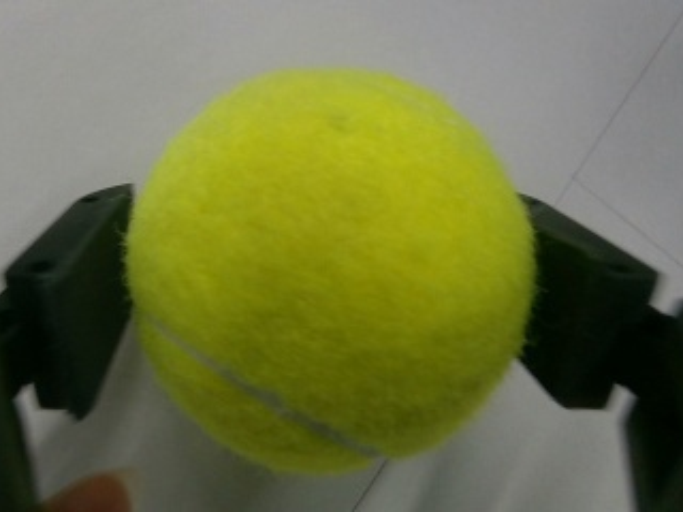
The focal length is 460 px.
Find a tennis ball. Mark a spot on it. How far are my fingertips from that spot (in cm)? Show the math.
Where the fingertips would meet: pixel (293, 236), depth ≈ 10.8 cm
Tennis ball: pixel (331, 237), depth ≈ 5.2 cm
Ahead = object depth - fingertip depth = 5.2 - 10.8 = -5.6 cm
Right of the fingertips ≈ 0.2 cm
Down from the fingertips ≈ 0.3 cm
Total distance = sqrt(ahead^2 + right^2 + down^2) = sqrt((-5.6)^2 + 0.2^2 + 0.3^2) = 5.6 cm
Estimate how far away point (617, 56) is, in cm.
15.8
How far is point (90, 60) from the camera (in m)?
0.12
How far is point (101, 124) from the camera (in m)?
0.12
